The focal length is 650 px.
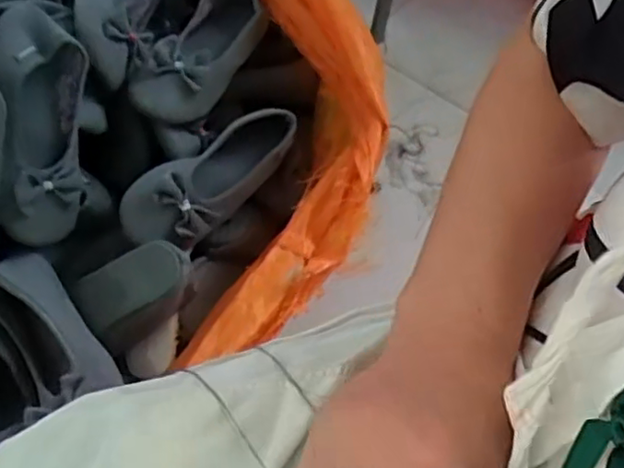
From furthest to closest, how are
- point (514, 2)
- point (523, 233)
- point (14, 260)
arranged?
point (514, 2) > point (14, 260) > point (523, 233)

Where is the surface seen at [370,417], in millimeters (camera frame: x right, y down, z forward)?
(24, 77, 274)

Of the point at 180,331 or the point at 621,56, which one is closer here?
the point at 621,56

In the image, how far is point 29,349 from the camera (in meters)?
0.629

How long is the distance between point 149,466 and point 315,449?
10.3cm

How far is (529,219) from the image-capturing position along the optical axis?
352 mm

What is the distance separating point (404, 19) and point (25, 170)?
31.25 inches

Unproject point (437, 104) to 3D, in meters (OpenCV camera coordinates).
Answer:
(0.213, -0.223, 1.144)

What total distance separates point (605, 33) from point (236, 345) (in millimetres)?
393

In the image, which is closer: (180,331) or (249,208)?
(180,331)

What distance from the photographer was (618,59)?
0.311 m

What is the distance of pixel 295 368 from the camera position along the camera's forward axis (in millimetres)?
393

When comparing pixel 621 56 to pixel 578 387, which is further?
pixel 621 56

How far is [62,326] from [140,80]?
11.57 inches

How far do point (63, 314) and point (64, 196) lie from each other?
0.126m

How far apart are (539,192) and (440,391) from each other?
13.8 centimetres

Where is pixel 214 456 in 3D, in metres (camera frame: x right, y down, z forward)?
(-0.052, 0.119, 0.341)

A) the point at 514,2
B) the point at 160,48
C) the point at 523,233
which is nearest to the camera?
the point at 523,233

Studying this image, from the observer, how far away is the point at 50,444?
34.9 cm

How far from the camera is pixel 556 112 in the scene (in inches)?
14.29

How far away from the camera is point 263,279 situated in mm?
622

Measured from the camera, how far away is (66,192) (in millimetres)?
671

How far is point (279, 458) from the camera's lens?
344 millimetres
